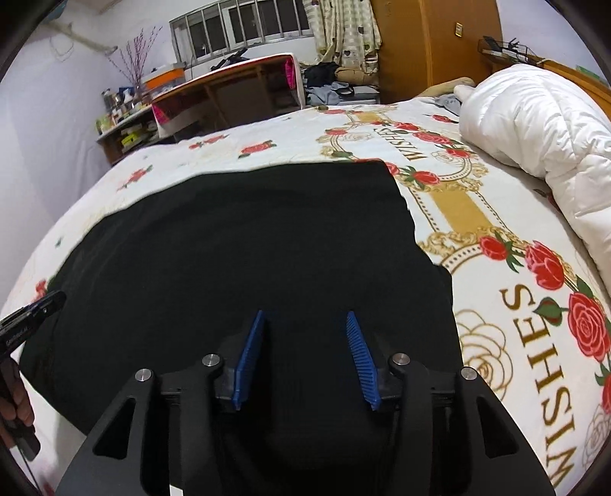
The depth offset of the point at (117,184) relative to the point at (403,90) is -36.4 cm.
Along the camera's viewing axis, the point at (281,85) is 122.0 cm out.
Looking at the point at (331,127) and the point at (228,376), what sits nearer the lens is the point at (228,376).
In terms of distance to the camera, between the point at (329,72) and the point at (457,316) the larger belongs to the point at (329,72).
